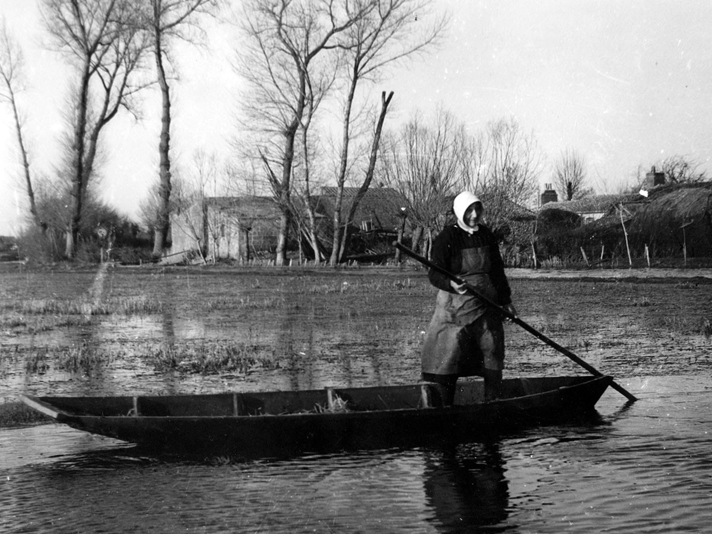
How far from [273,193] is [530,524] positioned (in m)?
37.1

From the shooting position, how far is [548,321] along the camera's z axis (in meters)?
14.8

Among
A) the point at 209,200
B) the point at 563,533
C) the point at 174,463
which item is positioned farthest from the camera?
the point at 209,200

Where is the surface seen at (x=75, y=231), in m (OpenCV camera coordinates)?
(-15.38, -1.93, 43.66)

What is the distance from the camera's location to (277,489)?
5758mm

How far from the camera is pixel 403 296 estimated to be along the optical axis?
20.3 m

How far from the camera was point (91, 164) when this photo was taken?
45094mm

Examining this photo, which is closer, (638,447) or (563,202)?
(638,447)

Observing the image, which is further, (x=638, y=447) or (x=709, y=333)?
(x=709, y=333)

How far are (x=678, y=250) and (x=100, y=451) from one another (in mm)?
33981

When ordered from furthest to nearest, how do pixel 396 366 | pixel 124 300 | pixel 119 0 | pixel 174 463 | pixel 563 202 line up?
1. pixel 563 202
2. pixel 119 0
3. pixel 124 300
4. pixel 396 366
5. pixel 174 463

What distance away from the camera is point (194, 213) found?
163ft

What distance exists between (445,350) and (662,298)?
13.8 metres

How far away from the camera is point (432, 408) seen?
6801 mm

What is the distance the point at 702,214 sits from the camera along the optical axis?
35281 mm

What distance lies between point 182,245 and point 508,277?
32881mm

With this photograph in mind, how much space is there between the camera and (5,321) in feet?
48.2

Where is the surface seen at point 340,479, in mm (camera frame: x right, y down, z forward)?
(-114, 1606, 6020)

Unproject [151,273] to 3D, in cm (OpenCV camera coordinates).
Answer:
(-842, 28, 3284)

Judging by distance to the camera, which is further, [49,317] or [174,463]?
[49,317]

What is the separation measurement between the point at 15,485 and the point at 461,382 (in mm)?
4269

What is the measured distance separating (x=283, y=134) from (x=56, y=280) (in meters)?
15.5

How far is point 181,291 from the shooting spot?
23266mm
